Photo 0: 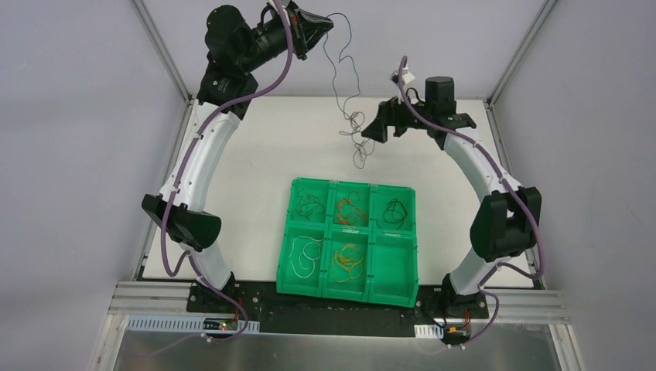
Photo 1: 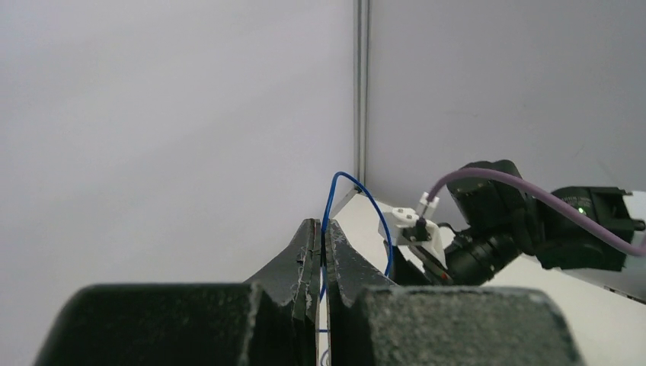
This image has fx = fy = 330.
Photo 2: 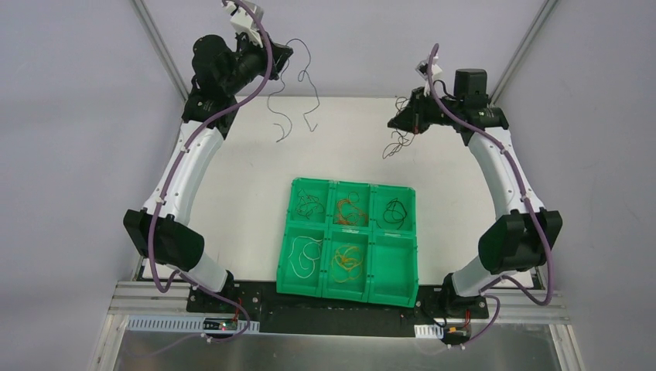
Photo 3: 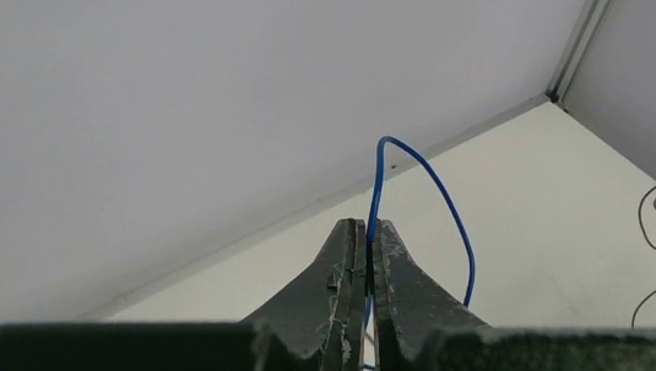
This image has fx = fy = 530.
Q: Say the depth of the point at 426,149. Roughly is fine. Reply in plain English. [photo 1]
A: Looking through the camera, the point at 426,149 is about 0.81 metres away.
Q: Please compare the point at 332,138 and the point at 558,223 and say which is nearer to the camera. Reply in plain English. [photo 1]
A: Between the point at 558,223 and the point at 332,138, the nearer to the camera turns out to be the point at 558,223.
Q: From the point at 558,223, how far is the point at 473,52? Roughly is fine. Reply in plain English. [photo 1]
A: From the point at 558,223 to the point at 473,52 it is 0.44 metres.
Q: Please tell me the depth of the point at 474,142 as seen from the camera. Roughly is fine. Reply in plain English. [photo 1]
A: The range from the camera to the point at 474,142 is 0.73 metres.
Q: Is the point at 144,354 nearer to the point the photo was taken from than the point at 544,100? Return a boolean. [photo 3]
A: True
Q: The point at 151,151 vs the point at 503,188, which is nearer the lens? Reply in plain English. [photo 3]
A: Out of the point at 151,151 and the point at 503,188, closest to the camera is the point at 151,151.
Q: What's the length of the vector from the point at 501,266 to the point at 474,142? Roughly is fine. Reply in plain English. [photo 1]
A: The real-world distance between the point at 501,266 and the point at 474,142 is approximately 0.44 metres.
